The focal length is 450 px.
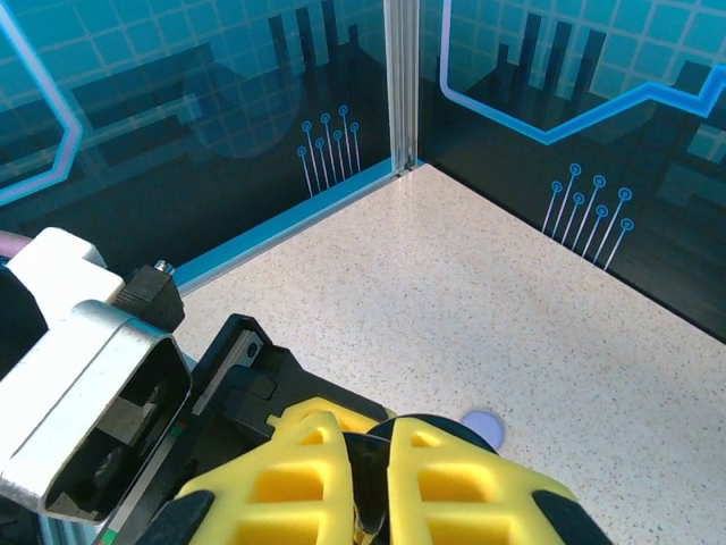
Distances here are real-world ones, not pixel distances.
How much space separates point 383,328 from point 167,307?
493mm

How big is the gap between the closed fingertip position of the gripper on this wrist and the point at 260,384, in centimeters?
7.1

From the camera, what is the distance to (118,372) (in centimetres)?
9.4

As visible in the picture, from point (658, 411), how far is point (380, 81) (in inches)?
25.28

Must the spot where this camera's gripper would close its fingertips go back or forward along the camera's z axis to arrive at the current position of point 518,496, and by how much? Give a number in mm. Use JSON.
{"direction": "back", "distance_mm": 32}

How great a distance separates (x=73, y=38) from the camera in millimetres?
482

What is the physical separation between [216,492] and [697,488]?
555mm

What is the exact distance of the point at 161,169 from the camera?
0.623 m

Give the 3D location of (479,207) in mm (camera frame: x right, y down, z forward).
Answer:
(196, -119, 759)

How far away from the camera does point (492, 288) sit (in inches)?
25.14

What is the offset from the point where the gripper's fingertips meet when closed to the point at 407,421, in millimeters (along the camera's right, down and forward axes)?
(7, -6, -6)

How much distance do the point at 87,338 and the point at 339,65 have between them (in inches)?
27.66

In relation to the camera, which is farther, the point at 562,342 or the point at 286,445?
the point at 562,342

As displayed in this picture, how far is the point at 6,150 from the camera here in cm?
50.1

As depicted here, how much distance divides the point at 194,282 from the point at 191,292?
0.024 metres

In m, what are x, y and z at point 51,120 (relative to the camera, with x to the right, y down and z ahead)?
(-0.365, -0.182, 0.512)

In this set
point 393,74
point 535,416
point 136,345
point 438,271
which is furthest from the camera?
point 393,74

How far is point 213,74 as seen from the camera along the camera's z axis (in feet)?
1.947

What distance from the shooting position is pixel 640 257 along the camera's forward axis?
0.591 metres

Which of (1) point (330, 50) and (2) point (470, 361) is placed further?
(1) point (330, 50)

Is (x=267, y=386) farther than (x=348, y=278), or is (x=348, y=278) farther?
(x=348, y=278)

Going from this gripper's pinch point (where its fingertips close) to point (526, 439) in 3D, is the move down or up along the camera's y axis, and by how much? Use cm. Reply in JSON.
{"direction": "down", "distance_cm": 14.6}

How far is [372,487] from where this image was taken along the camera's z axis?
3.19 inches

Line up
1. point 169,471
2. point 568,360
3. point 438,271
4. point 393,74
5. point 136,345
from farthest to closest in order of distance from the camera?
point 393,74, point 438,271, point 568,360, point 169,471, point 136,345

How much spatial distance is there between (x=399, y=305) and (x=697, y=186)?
37.9cm

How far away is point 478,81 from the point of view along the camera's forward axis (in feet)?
2.198

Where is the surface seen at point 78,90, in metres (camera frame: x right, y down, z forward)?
(-0.333, -0.217, 0.511)
